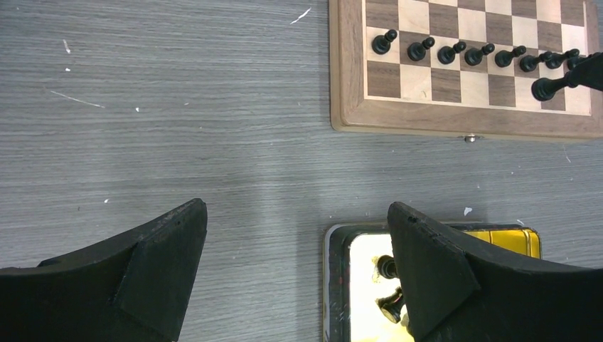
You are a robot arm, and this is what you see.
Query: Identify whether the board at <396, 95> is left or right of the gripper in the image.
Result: right
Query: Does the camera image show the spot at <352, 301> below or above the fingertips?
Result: below
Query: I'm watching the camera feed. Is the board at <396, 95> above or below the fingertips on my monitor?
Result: above
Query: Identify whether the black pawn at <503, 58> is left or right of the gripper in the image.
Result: right
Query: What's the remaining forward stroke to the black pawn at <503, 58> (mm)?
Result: 178 mm
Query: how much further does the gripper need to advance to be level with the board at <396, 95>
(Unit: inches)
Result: 5.3 in
